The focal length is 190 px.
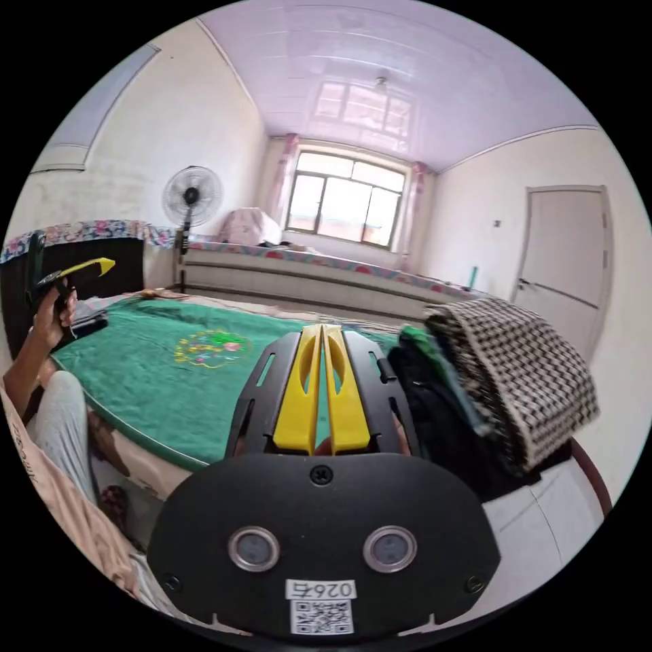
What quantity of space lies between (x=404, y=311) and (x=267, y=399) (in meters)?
1.942

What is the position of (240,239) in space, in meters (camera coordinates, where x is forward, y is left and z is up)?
(2.234, 1.186, 1.223)

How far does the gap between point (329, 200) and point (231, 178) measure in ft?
5.955

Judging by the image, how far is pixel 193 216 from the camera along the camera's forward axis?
112.5cm

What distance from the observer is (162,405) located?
308 millimetres

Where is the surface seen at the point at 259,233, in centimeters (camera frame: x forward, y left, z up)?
(230.5, 94.5, 132.3)

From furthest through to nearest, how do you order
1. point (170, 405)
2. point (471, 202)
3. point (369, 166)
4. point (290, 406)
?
point (369, 166) → point (471, 202) → point (170, 405) → point (290, 406)

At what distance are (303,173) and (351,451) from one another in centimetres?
414.9

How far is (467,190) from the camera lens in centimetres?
207.8

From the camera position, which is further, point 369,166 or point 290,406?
point 369,166

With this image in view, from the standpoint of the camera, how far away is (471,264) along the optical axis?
2244 mm

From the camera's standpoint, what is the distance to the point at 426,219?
10.144 feet

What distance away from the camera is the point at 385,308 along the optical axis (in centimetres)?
181.4

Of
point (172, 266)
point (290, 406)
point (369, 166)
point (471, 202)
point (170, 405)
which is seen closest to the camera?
point (290, 406)

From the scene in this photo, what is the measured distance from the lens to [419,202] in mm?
2911

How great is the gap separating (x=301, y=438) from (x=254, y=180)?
12.634ft

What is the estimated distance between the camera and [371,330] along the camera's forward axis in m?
1.043

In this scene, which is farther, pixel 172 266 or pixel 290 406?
pixel 172 266

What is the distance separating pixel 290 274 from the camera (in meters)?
1.658

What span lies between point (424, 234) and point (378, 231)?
0.914 meters

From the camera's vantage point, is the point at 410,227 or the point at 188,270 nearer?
the point at 188,270

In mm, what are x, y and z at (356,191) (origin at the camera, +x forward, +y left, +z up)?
(3080, -540, 2674)

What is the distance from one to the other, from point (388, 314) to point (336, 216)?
2.496 meters
